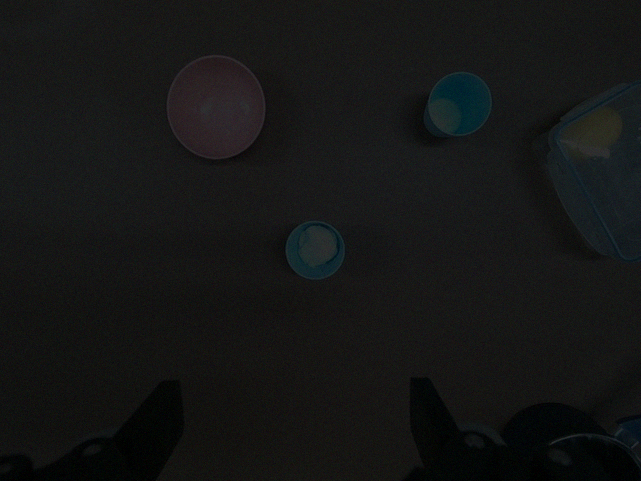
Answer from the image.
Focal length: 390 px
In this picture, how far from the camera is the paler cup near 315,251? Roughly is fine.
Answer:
563 mm
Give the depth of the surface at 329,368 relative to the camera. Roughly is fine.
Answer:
597 mm
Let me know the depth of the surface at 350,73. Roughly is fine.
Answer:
542 mm
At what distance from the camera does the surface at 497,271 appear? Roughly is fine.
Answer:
564 mm
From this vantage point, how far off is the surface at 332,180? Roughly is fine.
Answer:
563 mm
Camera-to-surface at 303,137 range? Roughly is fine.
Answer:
557 mm
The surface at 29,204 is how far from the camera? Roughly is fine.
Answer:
592 mm
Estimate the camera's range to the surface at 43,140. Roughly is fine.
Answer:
579 mm
